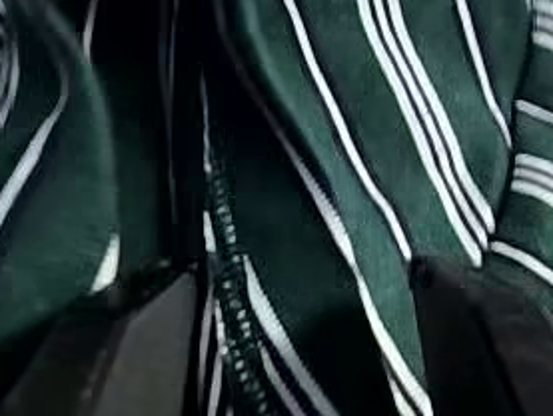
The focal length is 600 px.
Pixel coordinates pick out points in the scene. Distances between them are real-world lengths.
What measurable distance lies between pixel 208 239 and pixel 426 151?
0.205ft

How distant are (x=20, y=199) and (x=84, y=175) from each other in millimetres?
10

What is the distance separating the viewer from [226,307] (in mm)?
104

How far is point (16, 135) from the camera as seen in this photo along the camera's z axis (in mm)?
104

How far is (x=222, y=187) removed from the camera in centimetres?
11.1

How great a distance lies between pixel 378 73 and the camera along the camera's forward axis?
5.75 inches

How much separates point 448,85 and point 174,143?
79 millimetres

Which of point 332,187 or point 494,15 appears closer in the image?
point 332,187

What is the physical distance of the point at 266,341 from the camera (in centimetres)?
10.2

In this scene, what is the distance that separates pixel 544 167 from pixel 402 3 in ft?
0.189

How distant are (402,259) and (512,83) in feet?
0.251

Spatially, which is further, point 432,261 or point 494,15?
point 494,15

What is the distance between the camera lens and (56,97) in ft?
0.349

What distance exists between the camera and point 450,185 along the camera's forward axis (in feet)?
0.467

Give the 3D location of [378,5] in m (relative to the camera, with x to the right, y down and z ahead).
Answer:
(0.026, -0.052, 0.154)

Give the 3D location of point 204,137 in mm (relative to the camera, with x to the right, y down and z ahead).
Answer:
(-13, -13, 114)

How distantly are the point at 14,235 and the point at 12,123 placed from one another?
2.4 cm

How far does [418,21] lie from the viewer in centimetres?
15.9

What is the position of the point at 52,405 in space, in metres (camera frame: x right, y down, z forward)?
(-0.023, 0.020, 0.064)

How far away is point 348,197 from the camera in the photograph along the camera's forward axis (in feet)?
0.391
